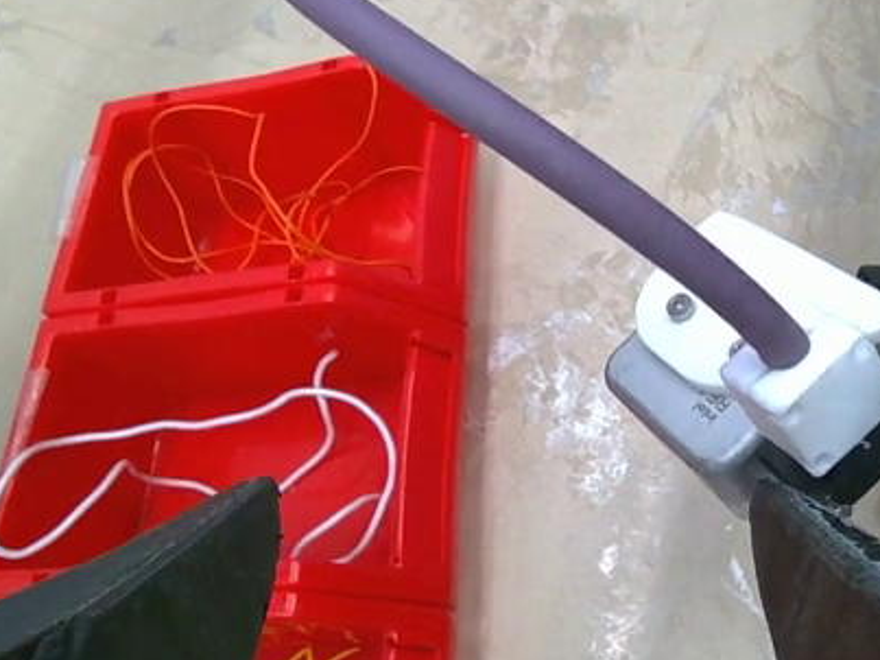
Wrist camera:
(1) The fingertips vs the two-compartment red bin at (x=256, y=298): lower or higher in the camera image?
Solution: lower
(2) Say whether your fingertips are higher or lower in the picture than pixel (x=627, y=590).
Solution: higher
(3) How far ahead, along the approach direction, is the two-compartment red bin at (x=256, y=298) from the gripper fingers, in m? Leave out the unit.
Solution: 0.168
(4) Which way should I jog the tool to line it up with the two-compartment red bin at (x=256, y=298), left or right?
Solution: left
